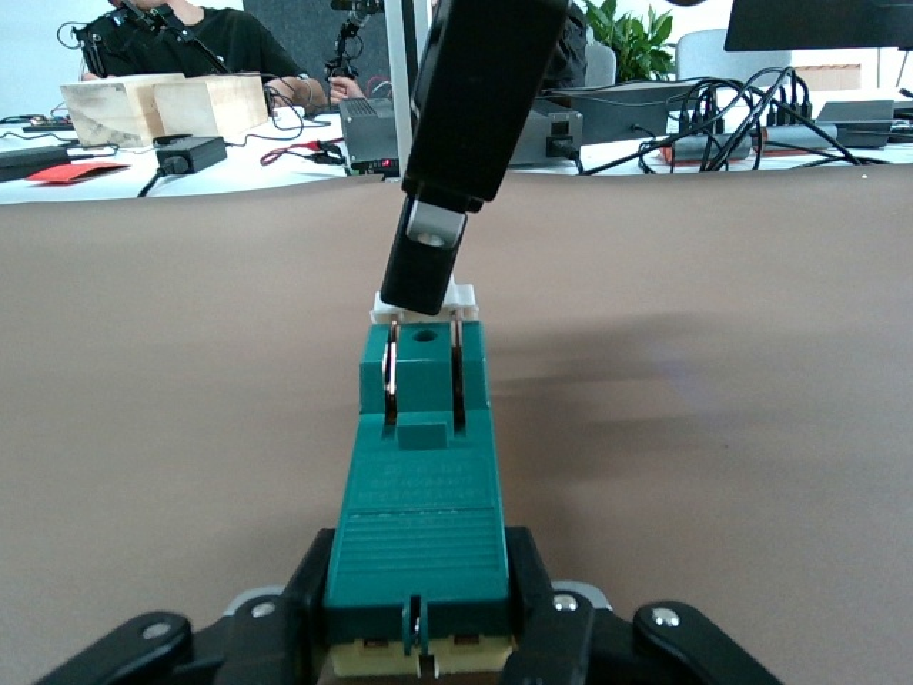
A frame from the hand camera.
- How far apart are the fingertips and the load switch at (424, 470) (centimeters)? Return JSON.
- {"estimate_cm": 3.2}
